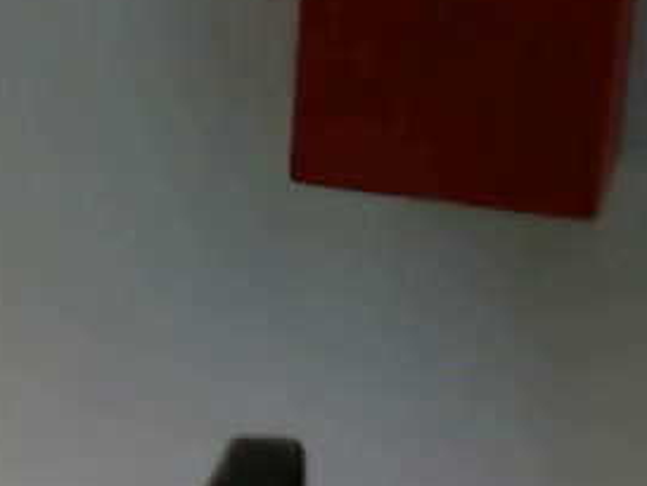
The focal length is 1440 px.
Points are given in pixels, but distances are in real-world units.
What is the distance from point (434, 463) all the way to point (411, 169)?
7.9 centimetres

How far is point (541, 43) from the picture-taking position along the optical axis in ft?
0.711

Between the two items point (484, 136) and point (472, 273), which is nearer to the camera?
point (484, 136)

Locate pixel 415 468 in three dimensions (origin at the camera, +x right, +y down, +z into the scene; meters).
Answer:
(0.018, 0.044, 0.283)

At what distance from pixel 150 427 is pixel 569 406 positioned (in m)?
0.086

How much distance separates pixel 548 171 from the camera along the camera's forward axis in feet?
0.718

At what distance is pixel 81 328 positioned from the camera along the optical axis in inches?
11.75

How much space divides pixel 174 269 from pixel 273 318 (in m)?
0.023

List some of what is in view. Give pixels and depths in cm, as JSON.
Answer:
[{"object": "cube", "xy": [468, 41], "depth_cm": 22.0}]

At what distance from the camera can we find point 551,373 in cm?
27.1

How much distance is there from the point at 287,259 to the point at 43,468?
72 mm

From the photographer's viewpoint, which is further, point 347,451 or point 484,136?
point 347,451

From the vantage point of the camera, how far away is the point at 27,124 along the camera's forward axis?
29.4cm

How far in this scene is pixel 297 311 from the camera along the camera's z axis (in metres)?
0.284

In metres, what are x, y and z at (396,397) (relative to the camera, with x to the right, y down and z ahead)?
(0.014, 0.030, 0.281)

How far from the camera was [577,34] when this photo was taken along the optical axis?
0.706 feet

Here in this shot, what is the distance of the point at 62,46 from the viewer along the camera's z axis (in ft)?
0.947

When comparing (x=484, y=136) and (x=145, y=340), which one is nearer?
(x=484, y=136)
